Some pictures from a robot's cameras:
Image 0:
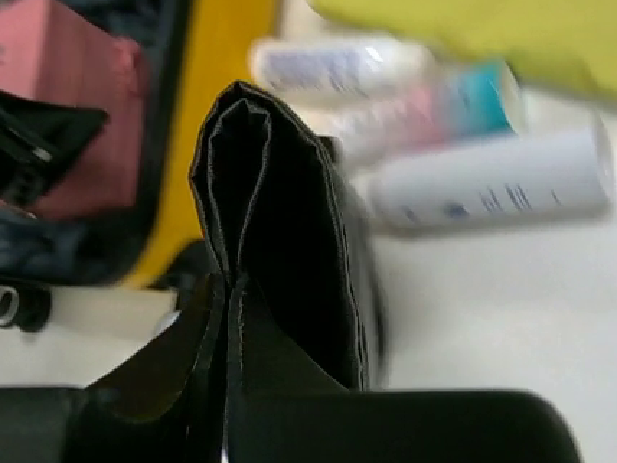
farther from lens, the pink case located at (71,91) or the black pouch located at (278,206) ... the pink case
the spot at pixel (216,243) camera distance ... 0.14 metres
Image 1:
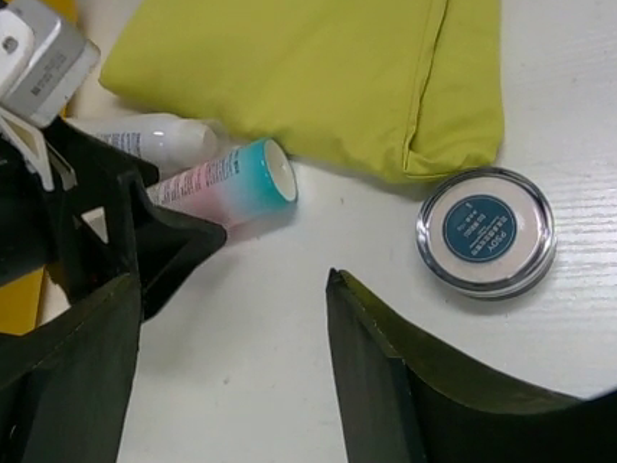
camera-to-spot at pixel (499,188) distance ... 0.29 metres
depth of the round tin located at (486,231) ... 0.28 metres
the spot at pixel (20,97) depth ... 0.21 metres
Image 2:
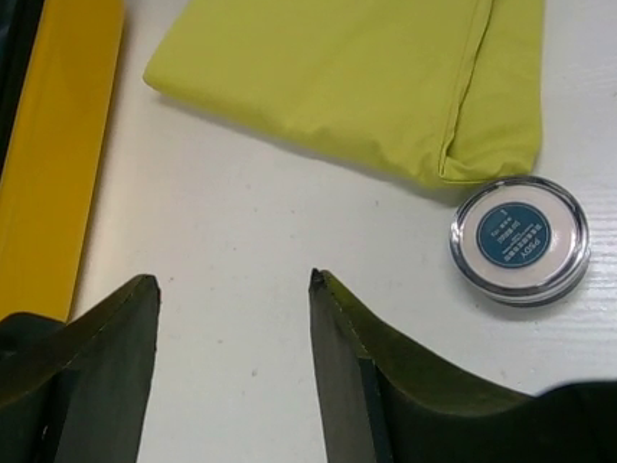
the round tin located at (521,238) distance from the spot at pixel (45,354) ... 0.25 metres
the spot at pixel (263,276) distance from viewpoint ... 0.38 metres
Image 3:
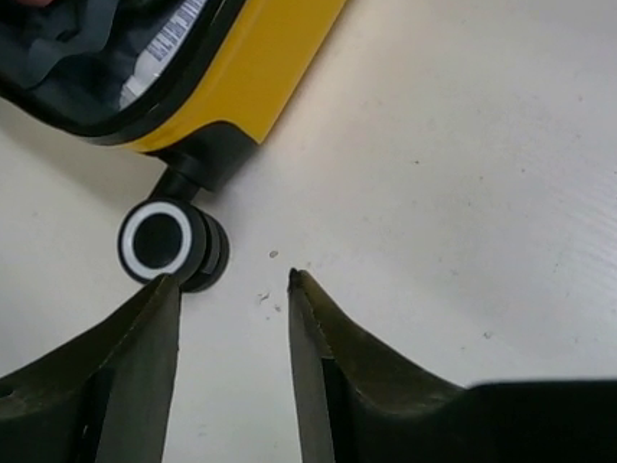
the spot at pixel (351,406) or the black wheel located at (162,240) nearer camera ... the spot at pixel (351,406)
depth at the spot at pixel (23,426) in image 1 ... 0.07 metres
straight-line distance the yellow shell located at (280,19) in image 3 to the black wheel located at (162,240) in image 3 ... 0.14 metres
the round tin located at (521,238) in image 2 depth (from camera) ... 0.29 metres
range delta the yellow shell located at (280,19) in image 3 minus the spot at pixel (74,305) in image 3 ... -0.10 metres
